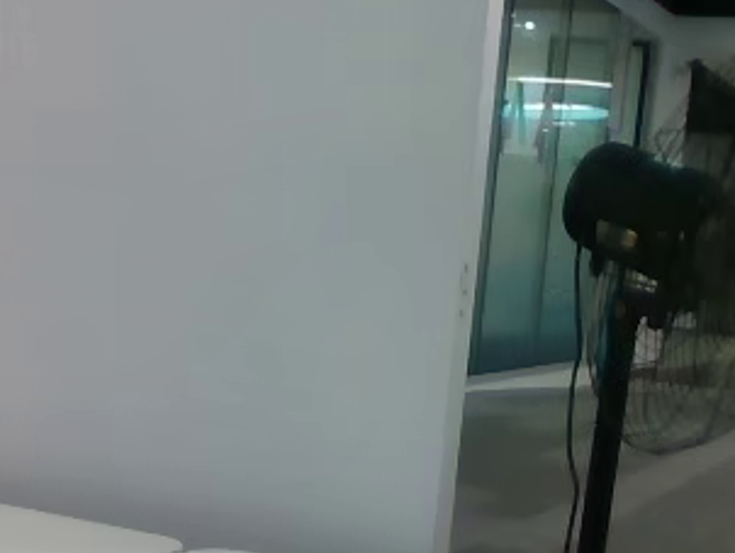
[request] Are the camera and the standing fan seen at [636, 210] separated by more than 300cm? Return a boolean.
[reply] False
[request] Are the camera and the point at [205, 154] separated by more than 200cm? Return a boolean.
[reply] False
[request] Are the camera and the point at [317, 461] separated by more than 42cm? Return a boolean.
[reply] True
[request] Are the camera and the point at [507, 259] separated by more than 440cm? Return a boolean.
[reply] True
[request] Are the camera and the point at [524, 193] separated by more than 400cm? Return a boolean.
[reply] True
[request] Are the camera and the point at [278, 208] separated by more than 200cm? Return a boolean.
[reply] False
